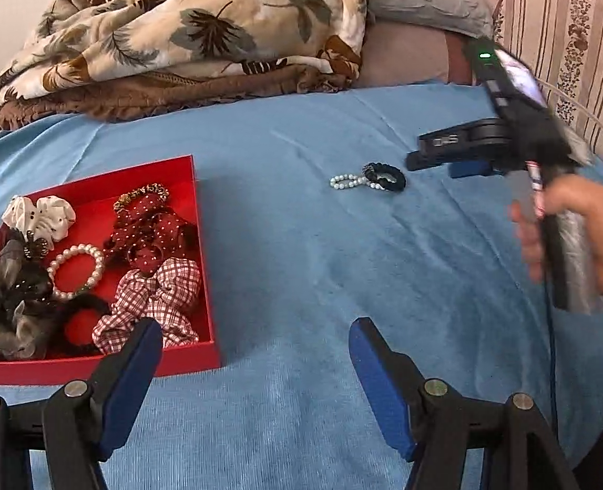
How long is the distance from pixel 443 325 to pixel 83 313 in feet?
0.918

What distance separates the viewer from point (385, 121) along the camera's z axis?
0.474 m

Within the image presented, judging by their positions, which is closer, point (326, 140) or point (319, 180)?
point (319, 180)

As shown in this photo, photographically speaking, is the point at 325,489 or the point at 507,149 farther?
the point at 507,149

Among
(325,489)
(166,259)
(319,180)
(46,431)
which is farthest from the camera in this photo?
(319,180)

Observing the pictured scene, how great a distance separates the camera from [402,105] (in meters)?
0.528

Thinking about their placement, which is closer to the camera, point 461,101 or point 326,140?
point 326,140

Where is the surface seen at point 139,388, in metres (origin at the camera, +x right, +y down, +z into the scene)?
(-0.046, 0.043, 0.079)

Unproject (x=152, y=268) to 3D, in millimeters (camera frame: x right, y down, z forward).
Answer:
(-109, 18, 219)

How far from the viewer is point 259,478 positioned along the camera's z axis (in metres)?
0.145

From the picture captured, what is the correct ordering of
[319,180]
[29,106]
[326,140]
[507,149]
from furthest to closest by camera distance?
1. [29,106]
2. [326,140]
3. [319,180]
4. [507,149]

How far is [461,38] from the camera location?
609 mm

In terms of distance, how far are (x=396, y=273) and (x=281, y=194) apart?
0.147 meters

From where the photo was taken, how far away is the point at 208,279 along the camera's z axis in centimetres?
25.1

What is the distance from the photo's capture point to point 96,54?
1.371 feet

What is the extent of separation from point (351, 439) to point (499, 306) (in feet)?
0.538

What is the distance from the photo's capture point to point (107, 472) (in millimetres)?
132

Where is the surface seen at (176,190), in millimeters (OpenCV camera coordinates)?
(-137, -61, 334)

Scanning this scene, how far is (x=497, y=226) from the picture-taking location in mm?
303

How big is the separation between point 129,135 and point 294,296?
0.409 metres

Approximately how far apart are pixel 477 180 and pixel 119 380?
1.371 feet

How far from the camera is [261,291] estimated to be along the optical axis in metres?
0.245

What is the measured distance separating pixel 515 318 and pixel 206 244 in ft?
0.913
